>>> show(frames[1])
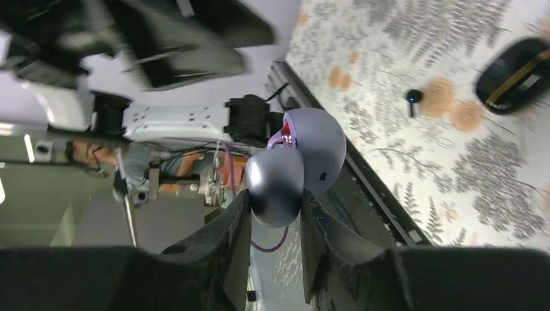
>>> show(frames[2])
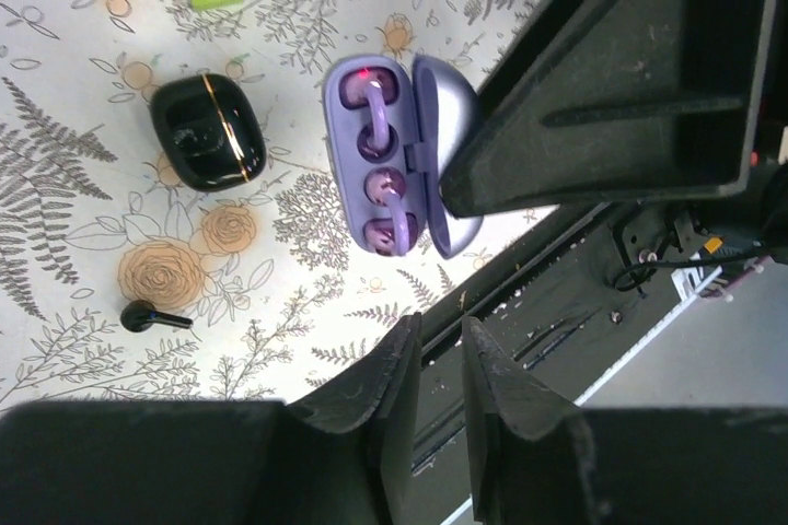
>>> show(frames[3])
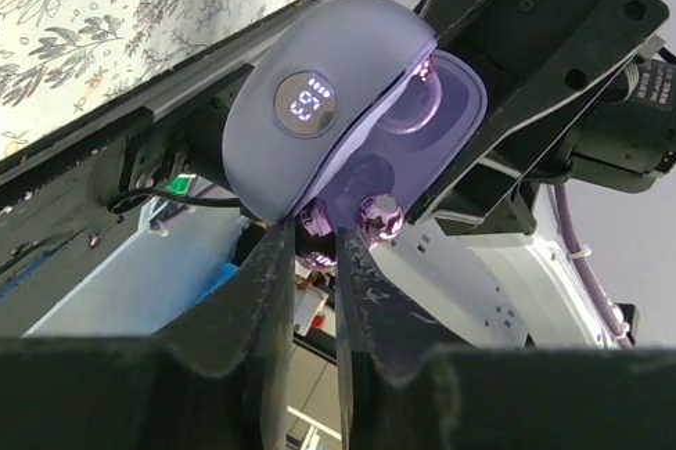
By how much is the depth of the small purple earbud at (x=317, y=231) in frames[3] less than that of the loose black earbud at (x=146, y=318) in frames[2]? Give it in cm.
8.3 centimetres
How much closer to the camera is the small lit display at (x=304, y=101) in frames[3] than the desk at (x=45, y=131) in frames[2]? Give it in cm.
7.1 centimetres
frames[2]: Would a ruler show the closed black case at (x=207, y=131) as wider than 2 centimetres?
Yes
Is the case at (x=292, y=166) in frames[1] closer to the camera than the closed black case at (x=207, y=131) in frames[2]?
Yes
